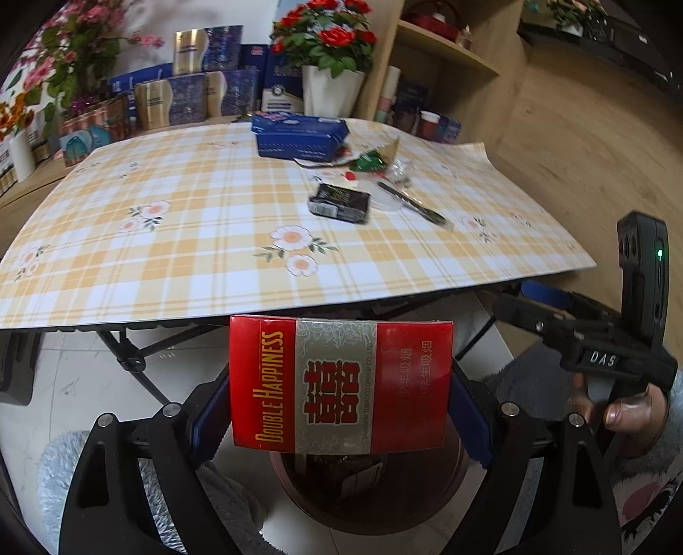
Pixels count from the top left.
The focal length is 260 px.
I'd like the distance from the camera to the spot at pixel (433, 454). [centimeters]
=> ~33.3 centimeters
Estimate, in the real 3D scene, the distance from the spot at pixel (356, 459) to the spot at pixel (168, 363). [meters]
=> ~0.537 meters
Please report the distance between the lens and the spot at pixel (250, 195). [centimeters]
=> ~28.7 centimeters
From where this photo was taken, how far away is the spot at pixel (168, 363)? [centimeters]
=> ~58.5 centimeters
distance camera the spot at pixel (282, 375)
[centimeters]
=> ~8.9 centimeters
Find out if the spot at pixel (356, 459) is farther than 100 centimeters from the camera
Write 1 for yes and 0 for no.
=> 0
